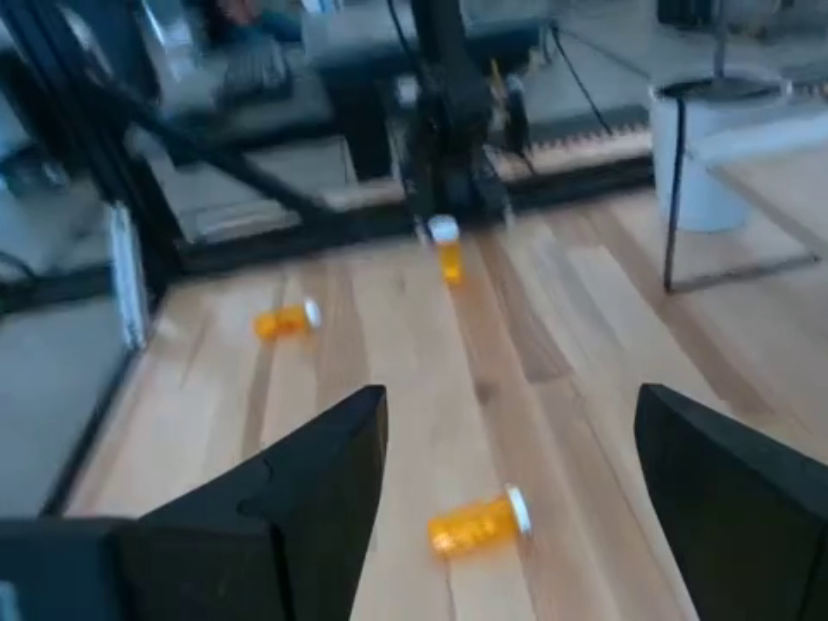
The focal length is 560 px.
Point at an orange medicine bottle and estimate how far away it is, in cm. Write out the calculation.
Location: (480, 525)
Edge pixels: (430, 536), (526, 508)
Size in the image = sqrt((526 - 430)**2 + (536 - 508)**2) = 100 px
True size ~ 6.2 cm
Depth = focal length * true size / size in the image = 560 * 6.2 / 100 = 34.7 cm
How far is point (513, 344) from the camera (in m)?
0.505
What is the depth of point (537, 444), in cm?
41.2
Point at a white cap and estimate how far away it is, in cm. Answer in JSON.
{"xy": [521, 516], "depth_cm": 34.5}
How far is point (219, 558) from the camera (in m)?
0.046
